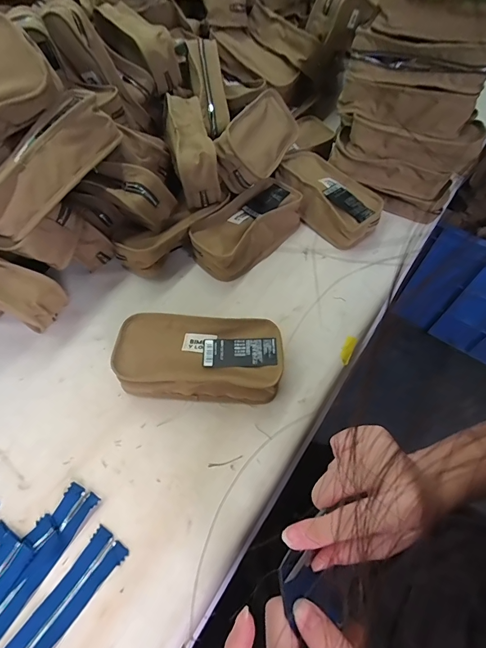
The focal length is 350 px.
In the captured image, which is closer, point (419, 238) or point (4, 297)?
point (4, 297)

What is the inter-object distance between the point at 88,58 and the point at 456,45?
1.636ft

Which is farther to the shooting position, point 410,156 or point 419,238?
point 419,238

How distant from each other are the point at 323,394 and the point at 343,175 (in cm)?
37.0

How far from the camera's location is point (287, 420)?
401 millimetres

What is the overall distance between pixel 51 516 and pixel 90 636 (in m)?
0.108

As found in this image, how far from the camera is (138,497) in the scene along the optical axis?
1.181 ft

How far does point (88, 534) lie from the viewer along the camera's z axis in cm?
34.1

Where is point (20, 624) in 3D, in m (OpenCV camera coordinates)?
(-0.195, 0.263, 0.306)

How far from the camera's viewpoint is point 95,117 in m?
0.397

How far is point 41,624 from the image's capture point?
0.305 metres

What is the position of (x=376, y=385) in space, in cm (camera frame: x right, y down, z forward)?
(52.5, 24.4, 137.6)

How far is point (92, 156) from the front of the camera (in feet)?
1.354

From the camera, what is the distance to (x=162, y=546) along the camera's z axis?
337mm

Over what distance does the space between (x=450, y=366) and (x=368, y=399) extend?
12.50 inches

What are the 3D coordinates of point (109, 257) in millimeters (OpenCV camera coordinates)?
(-198, -98, 519)

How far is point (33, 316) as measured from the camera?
40.4 centimetres

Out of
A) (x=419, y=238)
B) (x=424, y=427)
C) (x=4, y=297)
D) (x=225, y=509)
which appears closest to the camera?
(x=225, y=509)

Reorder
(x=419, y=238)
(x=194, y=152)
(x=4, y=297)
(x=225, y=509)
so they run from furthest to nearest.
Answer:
(x=419, y=238) > (x=194, y=152) > (x=4, y=297) > (x=225, y=509)

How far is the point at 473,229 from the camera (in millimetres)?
1063

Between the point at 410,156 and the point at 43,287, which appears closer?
the point at 43,287

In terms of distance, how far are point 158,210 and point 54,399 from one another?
27.0 cm

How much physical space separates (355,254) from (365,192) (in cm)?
9.5
